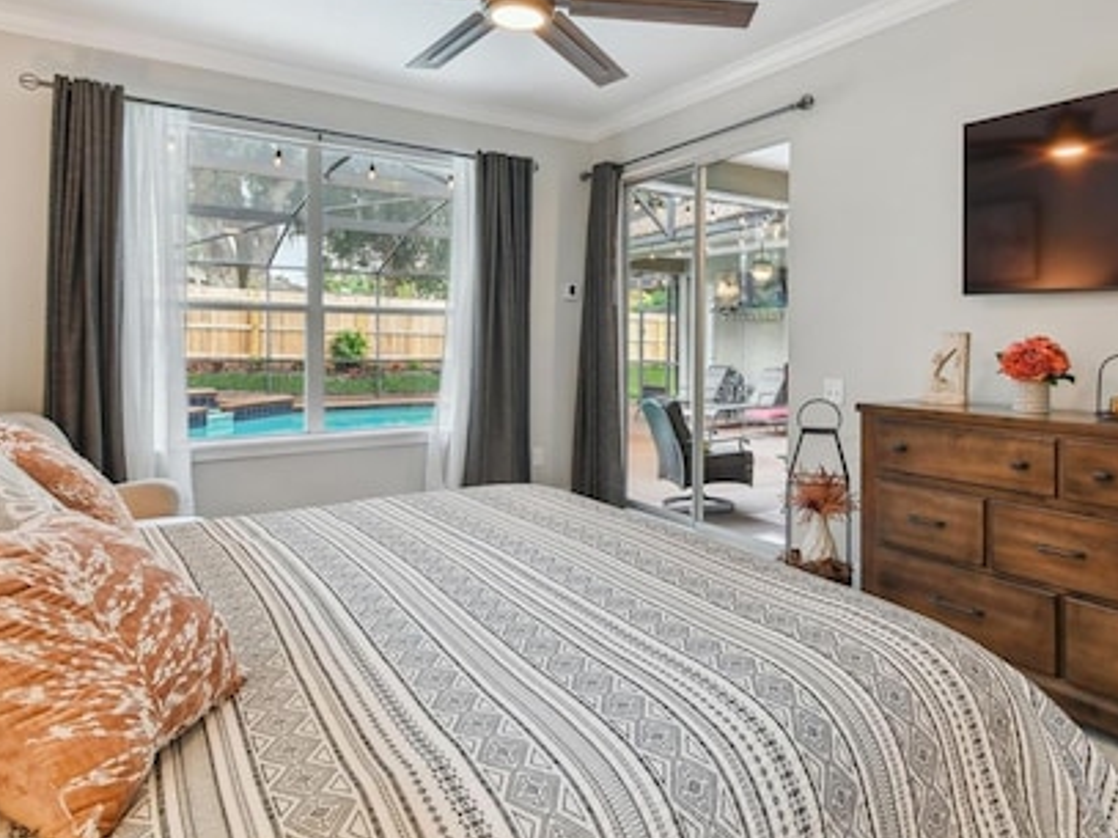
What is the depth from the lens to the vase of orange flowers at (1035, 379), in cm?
258.6
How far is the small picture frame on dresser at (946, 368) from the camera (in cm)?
299.0
